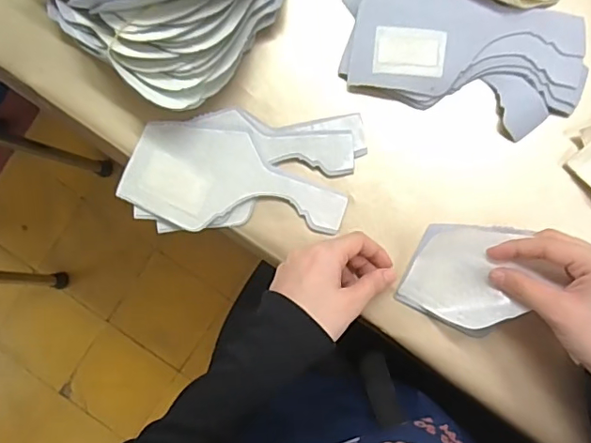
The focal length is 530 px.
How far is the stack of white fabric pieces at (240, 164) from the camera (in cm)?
44.0
